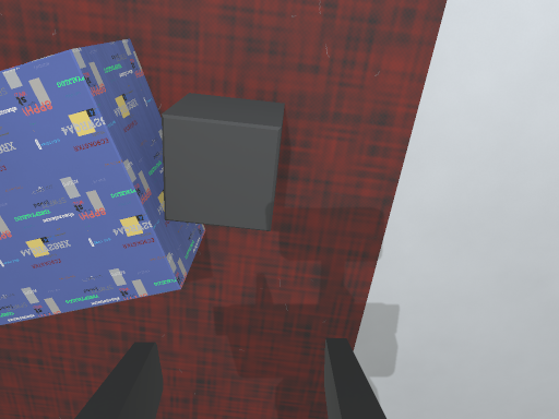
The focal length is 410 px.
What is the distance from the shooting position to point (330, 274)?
300 mm

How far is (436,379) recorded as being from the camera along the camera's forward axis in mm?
344

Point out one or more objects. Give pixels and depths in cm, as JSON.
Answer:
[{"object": "box", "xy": [84, 187], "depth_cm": 20.0}, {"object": "cube", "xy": [221, 160], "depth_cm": 20.3}]

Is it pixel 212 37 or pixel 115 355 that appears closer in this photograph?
pixel 212 37

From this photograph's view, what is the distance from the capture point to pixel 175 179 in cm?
20.9

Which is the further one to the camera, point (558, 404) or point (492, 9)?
point (558, 404)

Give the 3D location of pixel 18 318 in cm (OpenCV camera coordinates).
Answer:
(-15.4, 6.4, 24.0)

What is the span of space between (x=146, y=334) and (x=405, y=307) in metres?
0.21

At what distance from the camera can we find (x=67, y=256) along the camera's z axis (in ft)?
0.72

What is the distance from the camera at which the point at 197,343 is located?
13.22 inches

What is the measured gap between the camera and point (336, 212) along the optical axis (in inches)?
10.92

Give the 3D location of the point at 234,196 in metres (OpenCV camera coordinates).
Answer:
(-0.024, -0.007, 0.212)

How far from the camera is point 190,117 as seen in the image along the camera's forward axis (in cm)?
19.5

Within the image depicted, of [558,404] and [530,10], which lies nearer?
[530,10]

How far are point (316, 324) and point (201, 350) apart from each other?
0.10 meters

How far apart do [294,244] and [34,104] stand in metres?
0.18

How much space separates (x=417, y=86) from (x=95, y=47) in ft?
0.57

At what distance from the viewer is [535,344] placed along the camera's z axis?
1.060 ft
